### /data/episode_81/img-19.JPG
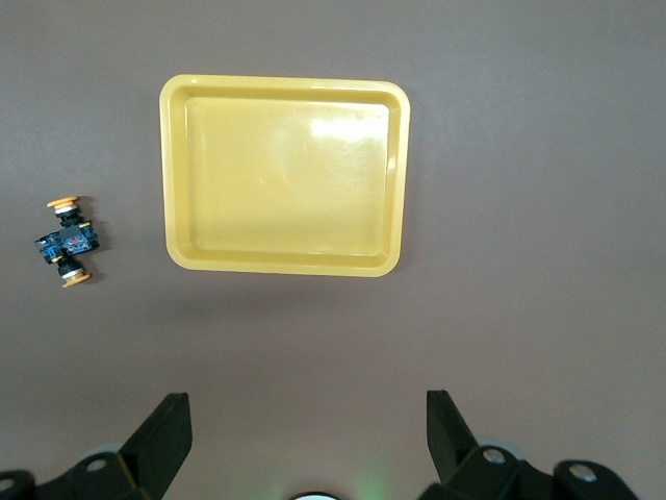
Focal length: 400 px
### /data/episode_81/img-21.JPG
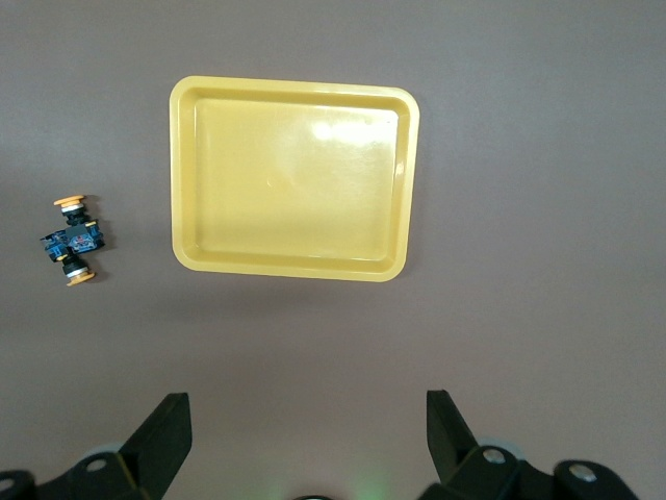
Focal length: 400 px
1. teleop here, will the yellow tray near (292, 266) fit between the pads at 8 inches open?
No.
